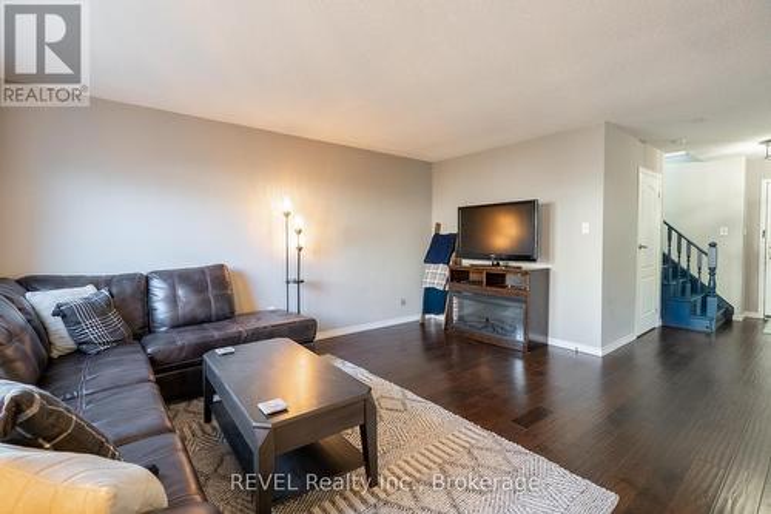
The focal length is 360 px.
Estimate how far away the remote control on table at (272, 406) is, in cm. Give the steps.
Endpoints: (259, 410), (286, 403)
True size ≈ 12.0 cm
Apparent size = √((286 − 259)² + (410 − 403)²) = 28 px
Distance from the camera = focal length × true size ÷ apparent size = 360 × 12.0 ÷ 28 = 154.3 cm
